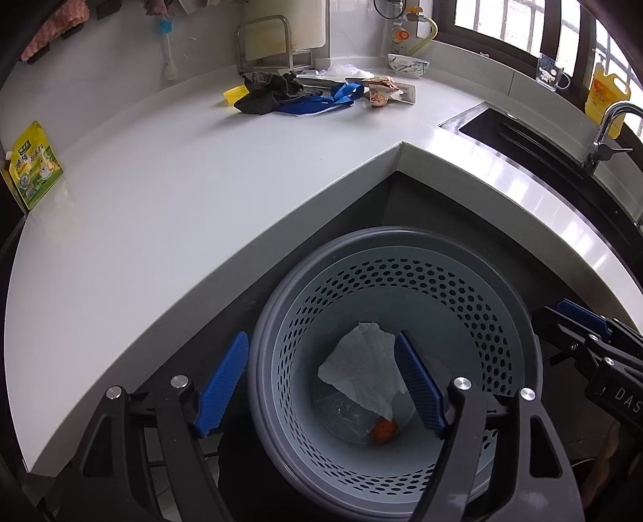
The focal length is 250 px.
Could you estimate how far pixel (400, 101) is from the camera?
31.0 cm
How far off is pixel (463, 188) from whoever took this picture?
20.3 cm
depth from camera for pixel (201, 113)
29.9 cm
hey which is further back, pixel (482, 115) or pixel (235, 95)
Pixel (482, 115)
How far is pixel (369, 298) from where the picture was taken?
30.4 cm
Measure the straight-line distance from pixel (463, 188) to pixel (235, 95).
35.6 cm
